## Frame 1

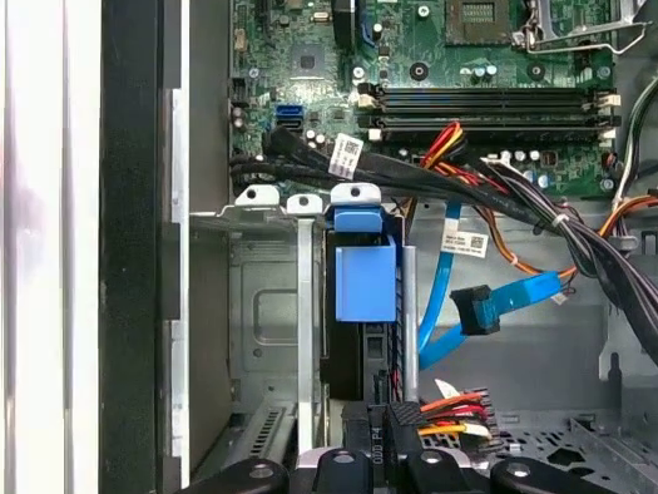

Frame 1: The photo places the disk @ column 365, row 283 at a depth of 17.3 cm.
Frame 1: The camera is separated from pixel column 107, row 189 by 15.9 cm.
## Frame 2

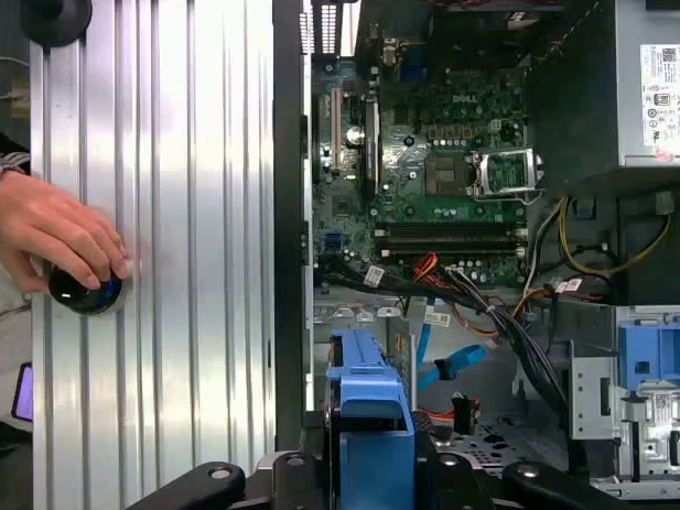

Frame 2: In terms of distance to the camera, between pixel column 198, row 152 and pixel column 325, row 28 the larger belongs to pixel column 198, row 152.
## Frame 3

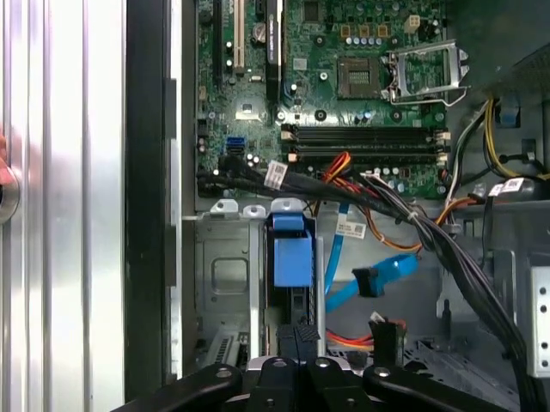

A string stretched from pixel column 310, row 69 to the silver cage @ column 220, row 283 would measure 23.0 cm.
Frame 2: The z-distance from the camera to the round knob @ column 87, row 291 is 42.5 cm.
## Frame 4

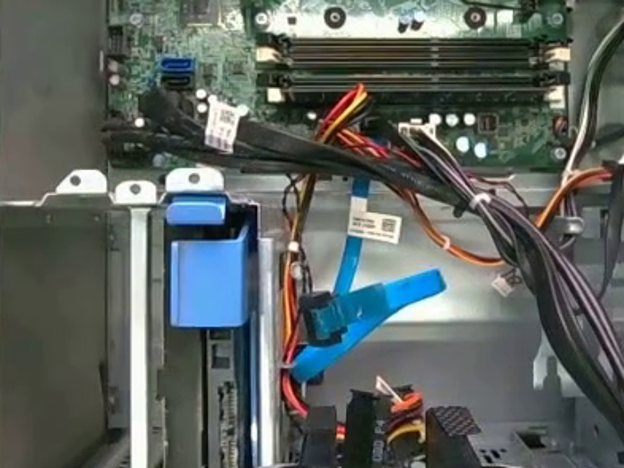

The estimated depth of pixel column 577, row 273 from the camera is 25.3 cm.
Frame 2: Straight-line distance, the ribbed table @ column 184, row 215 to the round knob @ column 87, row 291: 12.4 cm.
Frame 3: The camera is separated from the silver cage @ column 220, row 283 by 33.9 cm.
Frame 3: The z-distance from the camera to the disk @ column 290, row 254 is 18.8 cm.
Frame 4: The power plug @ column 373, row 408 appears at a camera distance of 17.3 cm.
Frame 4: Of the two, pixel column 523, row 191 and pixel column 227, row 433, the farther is pixel column 523, row 191.
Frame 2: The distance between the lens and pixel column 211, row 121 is 48.5 cm.
